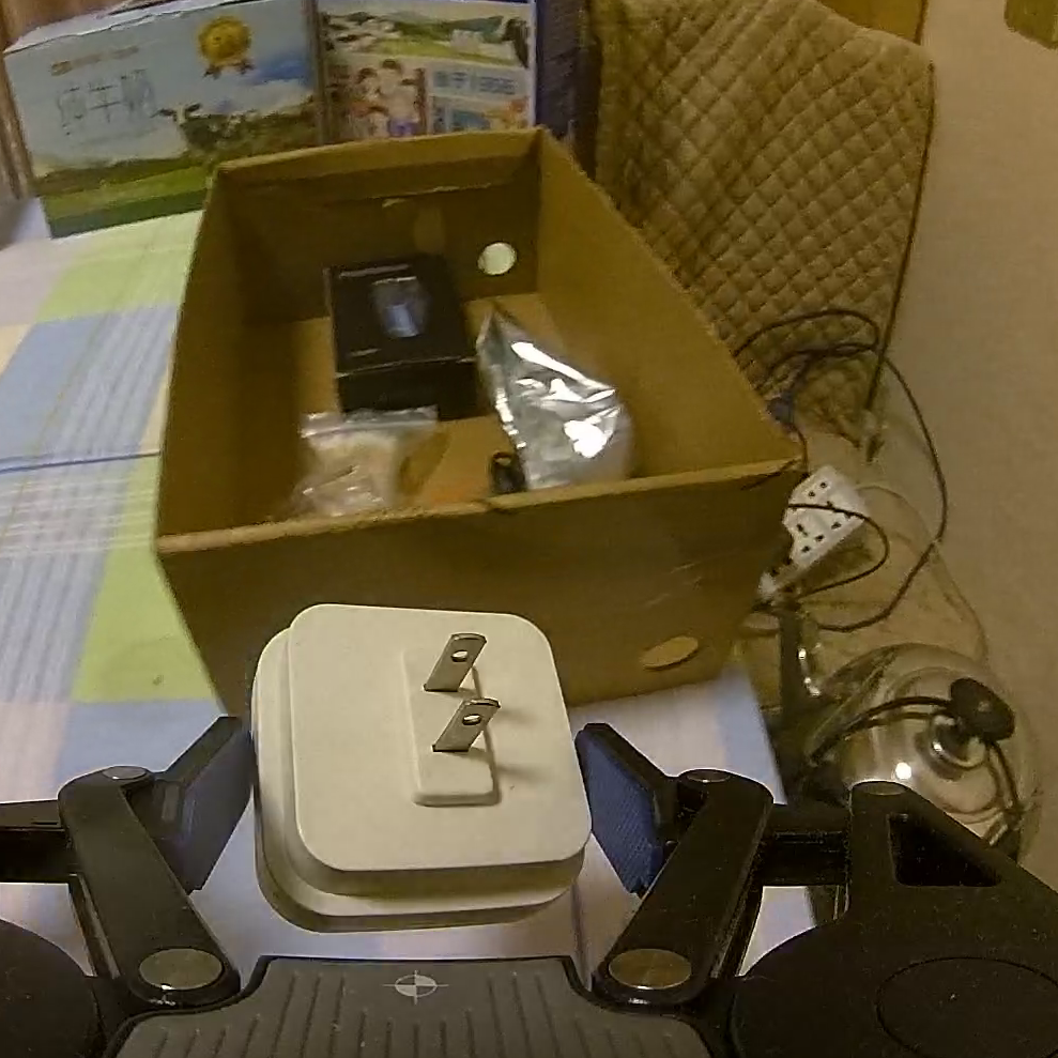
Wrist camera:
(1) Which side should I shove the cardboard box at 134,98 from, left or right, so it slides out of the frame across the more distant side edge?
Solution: left
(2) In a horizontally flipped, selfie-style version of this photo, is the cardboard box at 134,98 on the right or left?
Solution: right
